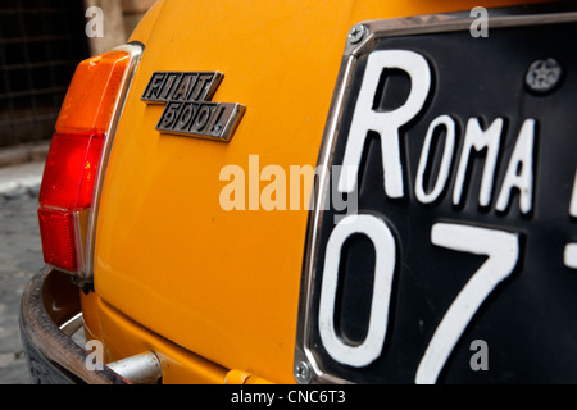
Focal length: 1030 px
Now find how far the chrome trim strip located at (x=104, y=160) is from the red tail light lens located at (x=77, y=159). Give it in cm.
2.6
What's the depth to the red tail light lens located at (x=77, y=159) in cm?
76.5
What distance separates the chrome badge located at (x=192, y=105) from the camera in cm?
66.9
